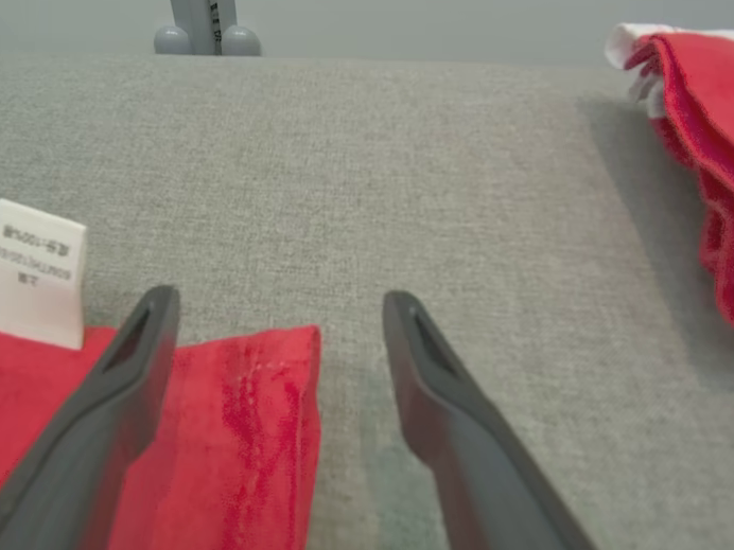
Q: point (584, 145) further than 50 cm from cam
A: no
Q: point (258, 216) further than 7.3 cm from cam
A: yes
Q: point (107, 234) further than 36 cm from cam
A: no
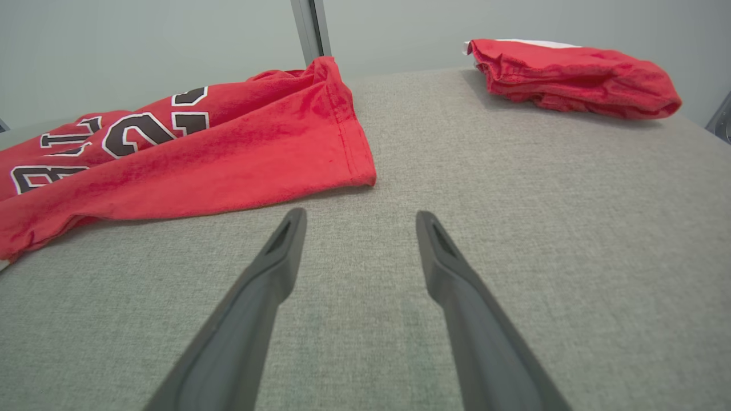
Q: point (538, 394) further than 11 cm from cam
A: no
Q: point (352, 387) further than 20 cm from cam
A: no
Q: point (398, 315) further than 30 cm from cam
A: no
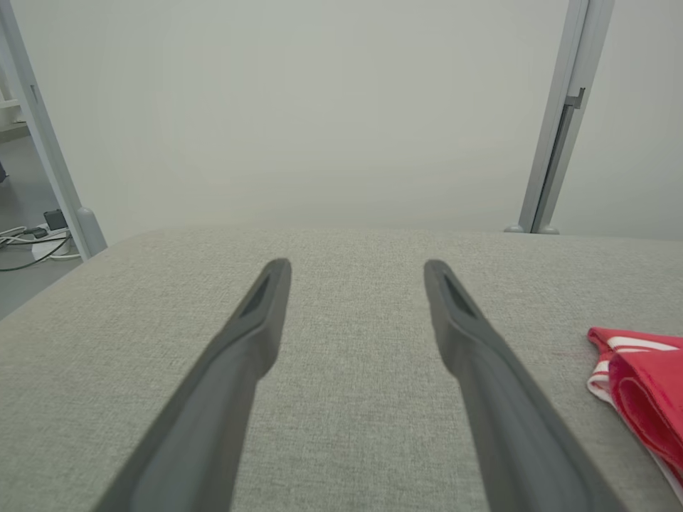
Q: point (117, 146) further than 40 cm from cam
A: yes
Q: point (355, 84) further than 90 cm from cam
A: no
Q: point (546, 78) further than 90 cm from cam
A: no
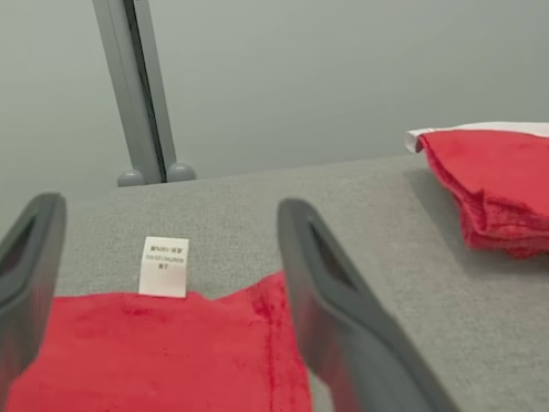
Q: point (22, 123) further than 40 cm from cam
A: yes
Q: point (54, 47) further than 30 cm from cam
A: yes
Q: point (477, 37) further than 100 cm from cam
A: no
